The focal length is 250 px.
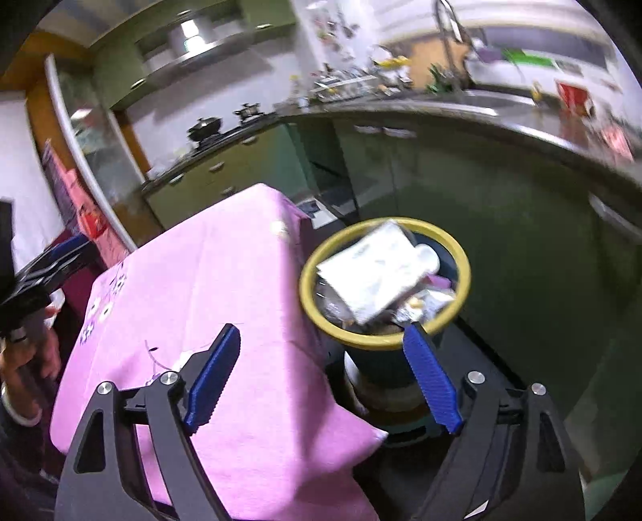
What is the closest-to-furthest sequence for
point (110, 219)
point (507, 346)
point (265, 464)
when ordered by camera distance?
point (265, 464), point (507, 346), point (110, 219)

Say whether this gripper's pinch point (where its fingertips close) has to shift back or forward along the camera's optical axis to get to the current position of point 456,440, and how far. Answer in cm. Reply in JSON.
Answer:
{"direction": "back", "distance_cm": 8.2}

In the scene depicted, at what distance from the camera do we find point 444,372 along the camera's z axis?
0.241 feet

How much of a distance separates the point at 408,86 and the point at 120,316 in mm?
1457

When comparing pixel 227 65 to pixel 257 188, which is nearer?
pixel 257 188

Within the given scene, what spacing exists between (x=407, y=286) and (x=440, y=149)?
1.414 feet

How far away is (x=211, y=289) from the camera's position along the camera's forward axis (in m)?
0.333

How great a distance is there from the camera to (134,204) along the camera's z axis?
1.437m

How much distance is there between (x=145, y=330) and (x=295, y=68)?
2.584 meters

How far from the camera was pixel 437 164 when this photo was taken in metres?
0.566

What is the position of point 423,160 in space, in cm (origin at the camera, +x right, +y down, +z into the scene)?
(29.5, -29.5, 61.2)

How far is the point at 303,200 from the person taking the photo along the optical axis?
2.150 m

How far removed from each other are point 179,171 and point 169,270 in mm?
1606

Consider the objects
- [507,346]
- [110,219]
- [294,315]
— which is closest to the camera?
[294,315]

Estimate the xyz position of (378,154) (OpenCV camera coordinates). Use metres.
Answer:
(0.217, -0.400, 0.825)

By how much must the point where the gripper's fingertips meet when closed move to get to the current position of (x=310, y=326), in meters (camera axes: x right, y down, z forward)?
(-0.011, 0.041, 0.175)

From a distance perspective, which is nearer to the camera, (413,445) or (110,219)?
(413,445)

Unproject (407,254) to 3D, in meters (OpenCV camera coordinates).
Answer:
(0.122, -0.013, 0.325)

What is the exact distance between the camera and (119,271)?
515 millimetres

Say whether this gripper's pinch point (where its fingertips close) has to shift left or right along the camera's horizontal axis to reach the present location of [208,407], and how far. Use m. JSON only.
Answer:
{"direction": "left", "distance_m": 0.040}

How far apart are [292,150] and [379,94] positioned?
0.966m

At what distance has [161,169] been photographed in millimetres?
1724

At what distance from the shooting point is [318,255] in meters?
0.386

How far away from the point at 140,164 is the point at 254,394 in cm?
242.0

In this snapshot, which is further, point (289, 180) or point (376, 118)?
point (289, 180)

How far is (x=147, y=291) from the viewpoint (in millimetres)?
399

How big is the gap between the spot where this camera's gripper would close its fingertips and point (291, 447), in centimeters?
10.6
